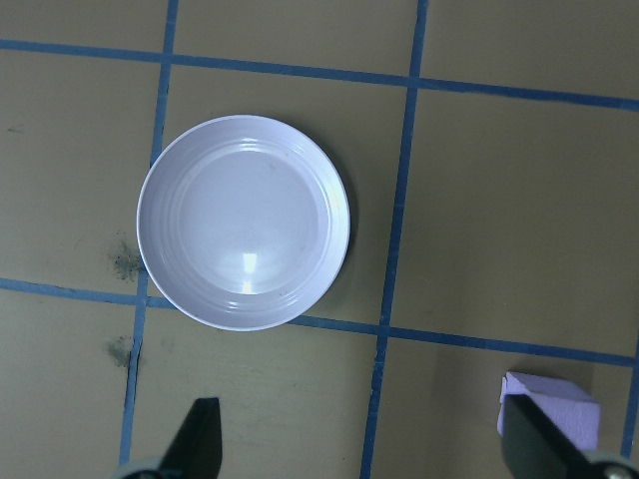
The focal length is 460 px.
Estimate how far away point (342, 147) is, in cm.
44.5
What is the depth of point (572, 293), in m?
0.434
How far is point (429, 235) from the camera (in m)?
0.442
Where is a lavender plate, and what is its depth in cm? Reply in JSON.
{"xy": [245, 221], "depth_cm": 44.9}
